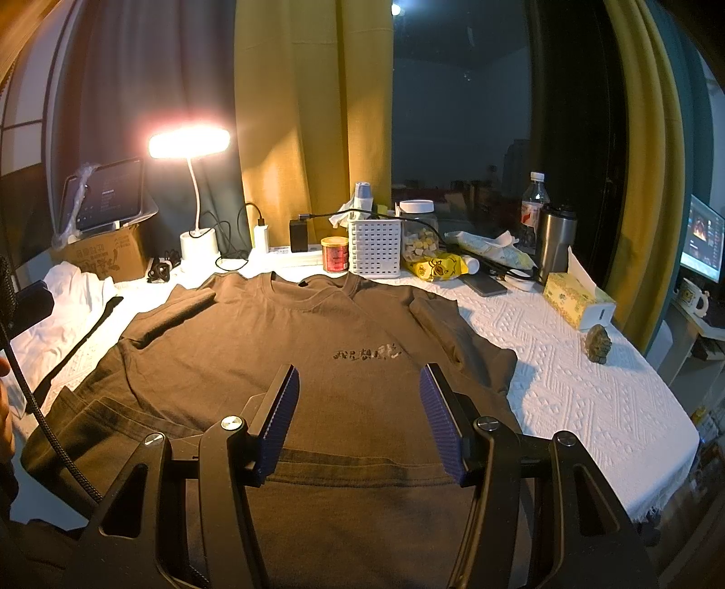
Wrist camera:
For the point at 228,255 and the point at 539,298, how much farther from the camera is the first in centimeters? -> 19.2
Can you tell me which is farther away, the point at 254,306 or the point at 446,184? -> point at 446,184
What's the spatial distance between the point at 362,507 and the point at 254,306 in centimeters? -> 34.2
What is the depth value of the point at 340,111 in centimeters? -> 50.8
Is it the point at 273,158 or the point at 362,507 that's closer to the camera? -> point at 362,507
